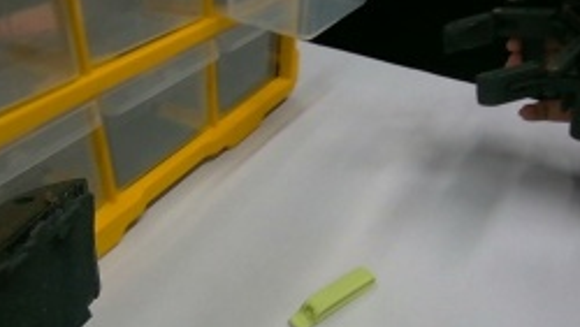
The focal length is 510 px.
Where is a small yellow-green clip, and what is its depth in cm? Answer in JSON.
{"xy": [349, 286], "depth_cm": 32.1}
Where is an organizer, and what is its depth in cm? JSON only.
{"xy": [31, 52], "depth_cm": 25.8}
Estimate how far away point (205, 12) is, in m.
0.376
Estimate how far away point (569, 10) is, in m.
0.364
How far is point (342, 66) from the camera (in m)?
0.617
